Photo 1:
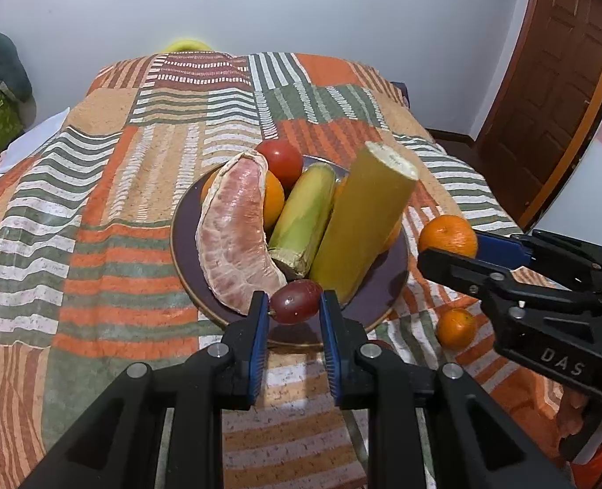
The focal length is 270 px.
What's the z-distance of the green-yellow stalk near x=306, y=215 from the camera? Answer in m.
0.192 metres.
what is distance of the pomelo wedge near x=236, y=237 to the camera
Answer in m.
0.159 metres.
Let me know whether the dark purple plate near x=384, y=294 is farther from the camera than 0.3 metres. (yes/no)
No.
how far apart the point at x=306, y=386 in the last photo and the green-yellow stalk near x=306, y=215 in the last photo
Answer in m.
0.116 metres.
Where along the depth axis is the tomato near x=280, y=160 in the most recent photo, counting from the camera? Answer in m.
0.223 metres.
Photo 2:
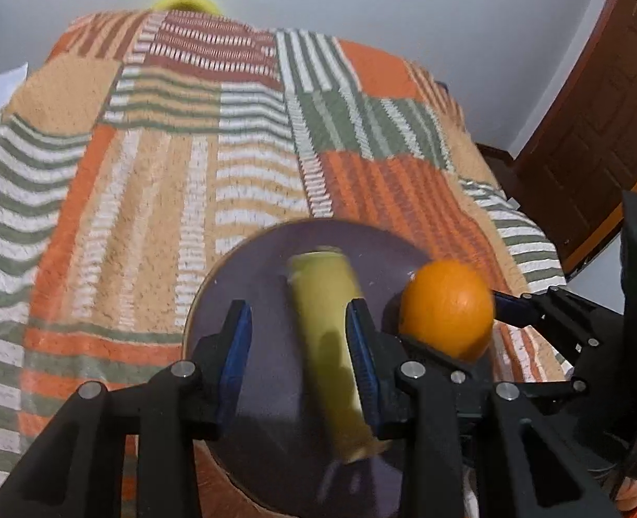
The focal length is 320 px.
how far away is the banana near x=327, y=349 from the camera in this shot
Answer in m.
0.148 metres.
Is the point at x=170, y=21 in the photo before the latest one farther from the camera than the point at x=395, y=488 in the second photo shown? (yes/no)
Yes.
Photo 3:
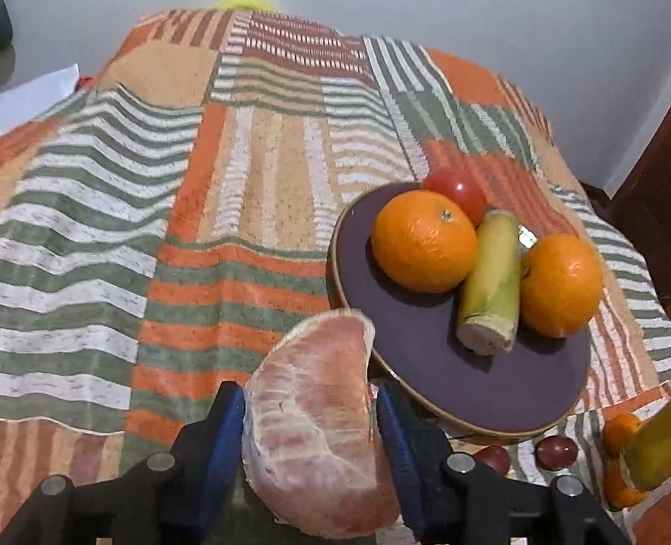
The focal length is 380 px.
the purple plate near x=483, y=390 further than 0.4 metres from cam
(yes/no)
No.
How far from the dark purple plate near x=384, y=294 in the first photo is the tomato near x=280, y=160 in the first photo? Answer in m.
0.138 metres.
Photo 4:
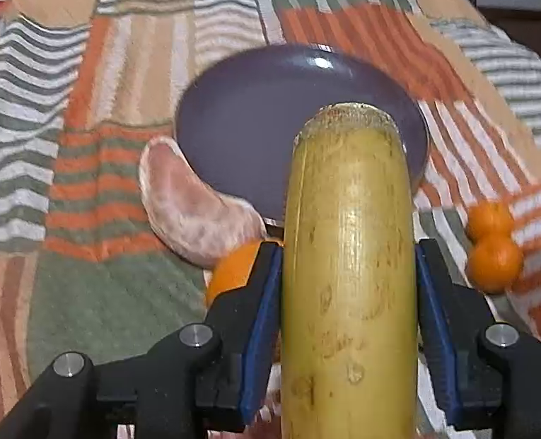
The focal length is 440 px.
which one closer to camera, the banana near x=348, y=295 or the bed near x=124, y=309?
The banana.
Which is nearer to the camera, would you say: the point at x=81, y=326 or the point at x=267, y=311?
The point at x=267, y=311.
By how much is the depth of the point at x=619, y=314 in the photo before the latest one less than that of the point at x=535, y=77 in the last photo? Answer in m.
0.127 metres.
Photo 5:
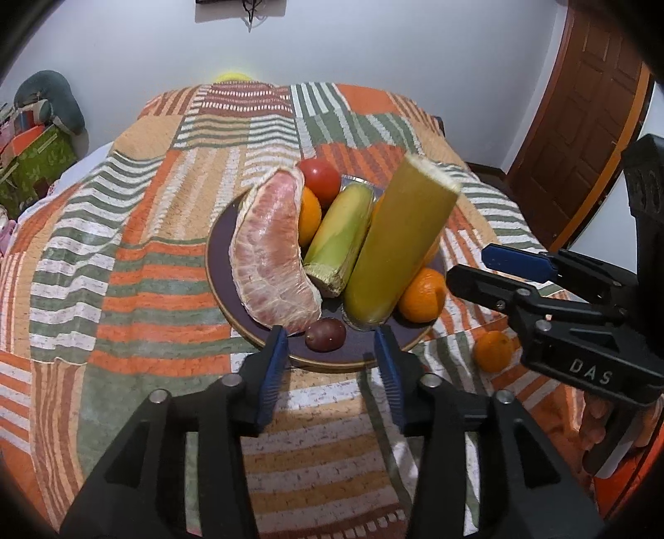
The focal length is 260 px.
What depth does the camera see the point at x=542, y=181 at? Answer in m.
1.363 metres.
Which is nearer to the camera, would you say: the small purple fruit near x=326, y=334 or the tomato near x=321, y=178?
The small purple fruit.
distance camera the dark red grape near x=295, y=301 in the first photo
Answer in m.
0.123 metres.
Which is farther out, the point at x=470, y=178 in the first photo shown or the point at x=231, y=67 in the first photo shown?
The point at x=231, y=67 in the first photo shown.
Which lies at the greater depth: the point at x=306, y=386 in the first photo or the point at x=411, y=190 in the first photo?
The point at x=306, y=386 in the first photo.
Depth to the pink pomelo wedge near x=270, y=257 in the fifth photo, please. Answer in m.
0.144 metres.
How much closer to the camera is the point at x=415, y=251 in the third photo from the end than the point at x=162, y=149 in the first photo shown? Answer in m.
0.080 metres.
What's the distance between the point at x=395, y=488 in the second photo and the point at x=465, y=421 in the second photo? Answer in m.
0.112 metres.
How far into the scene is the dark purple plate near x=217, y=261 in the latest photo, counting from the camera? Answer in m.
0.169 metres.
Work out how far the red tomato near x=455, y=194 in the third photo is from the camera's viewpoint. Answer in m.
0.237 metres.
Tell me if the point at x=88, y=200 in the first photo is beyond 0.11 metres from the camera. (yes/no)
Yes.
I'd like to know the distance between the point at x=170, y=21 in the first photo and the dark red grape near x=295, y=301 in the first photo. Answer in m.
1.319 metres.
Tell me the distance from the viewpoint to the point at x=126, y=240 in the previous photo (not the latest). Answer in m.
0.268 metres.
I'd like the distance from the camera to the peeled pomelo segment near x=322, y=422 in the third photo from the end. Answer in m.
0.105 metres.
